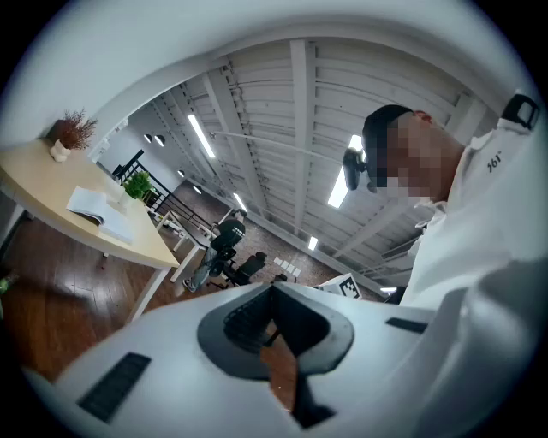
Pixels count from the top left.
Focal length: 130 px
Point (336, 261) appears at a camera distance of 4.62 meters.
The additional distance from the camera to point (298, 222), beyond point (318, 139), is 2.36 meters.
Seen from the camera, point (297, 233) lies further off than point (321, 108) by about 3.65 meters.
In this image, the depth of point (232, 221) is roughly 1.93 meters.
